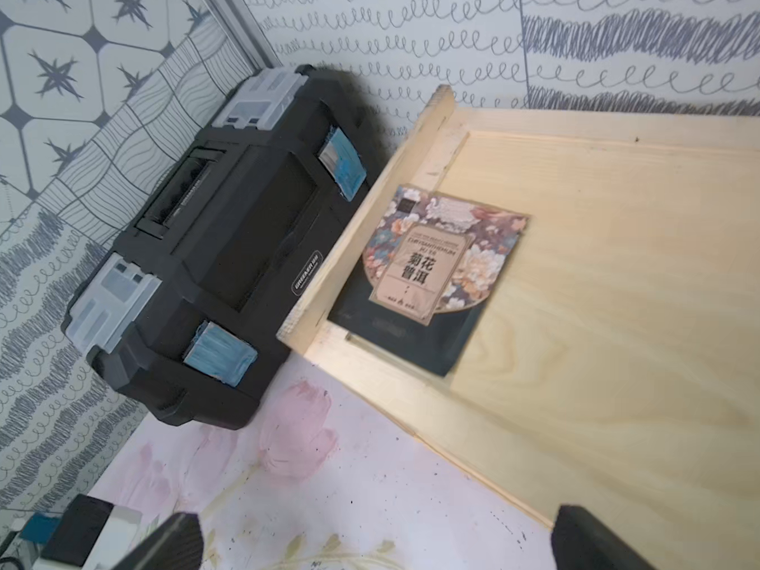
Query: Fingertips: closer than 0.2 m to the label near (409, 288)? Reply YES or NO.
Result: YES.
